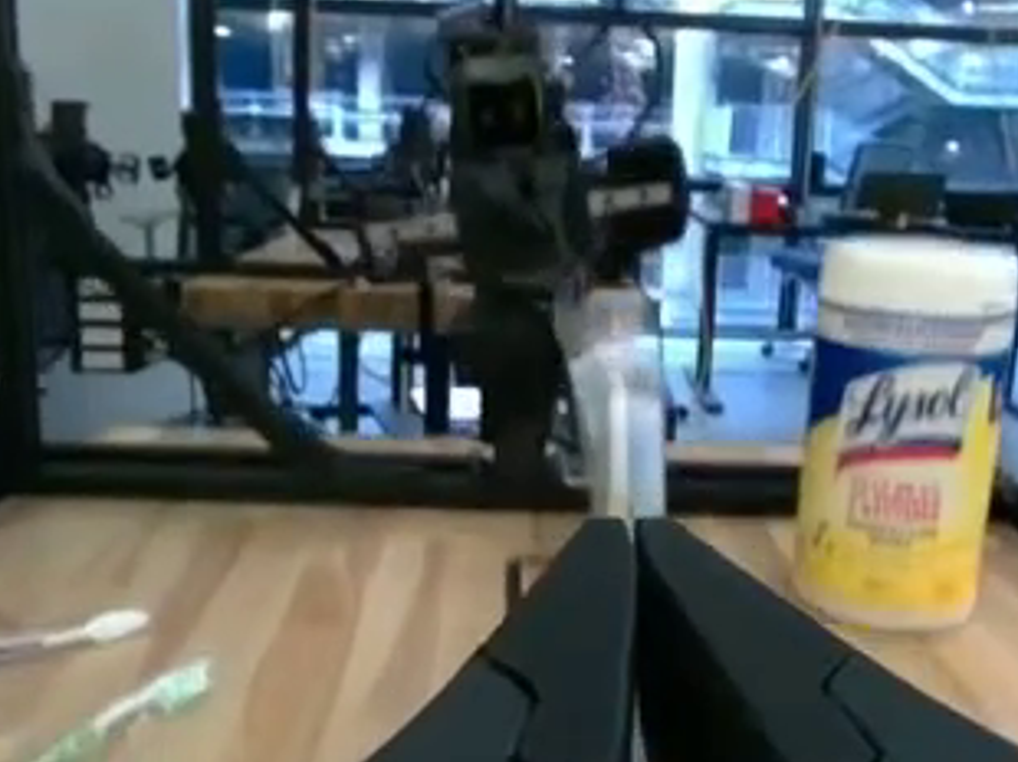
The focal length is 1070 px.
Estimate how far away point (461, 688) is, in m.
0.07
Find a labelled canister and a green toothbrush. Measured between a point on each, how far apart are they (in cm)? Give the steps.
Labelled canister: pixel (917, 290), depth ≈ 55.6 cm
Green toothbrush: pixel (178, 691), depth ≈ 49.2 cm
Offset in the image plane ≈ 41.0 cm
Depth offset = 55.6 - 49.2 = 6.4 cm
Distance = √(offset in the image plane² + depth offset²) = √(41.0² + 6.4²) = 41.5 cm
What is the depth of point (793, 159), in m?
4.62
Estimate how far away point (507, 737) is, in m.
0.06
